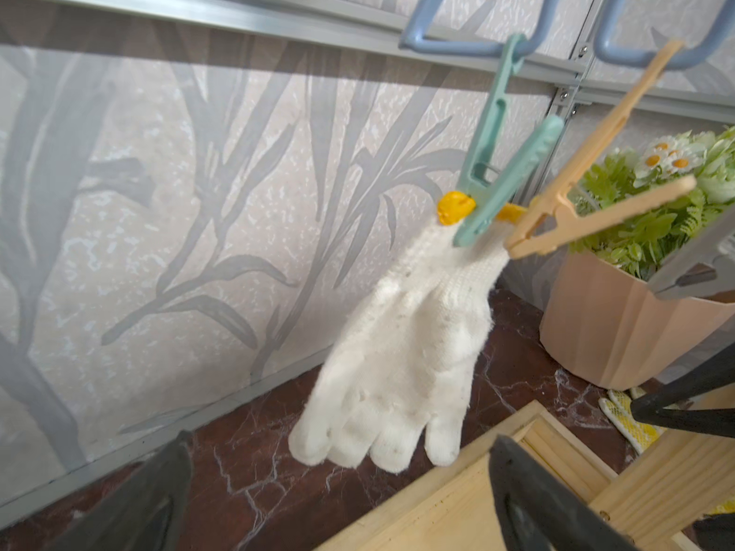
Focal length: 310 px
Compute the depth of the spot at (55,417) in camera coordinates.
27.3 centimetres

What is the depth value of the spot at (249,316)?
38.0 centimetres

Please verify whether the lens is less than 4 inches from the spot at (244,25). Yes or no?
no

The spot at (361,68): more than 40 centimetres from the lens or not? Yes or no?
no

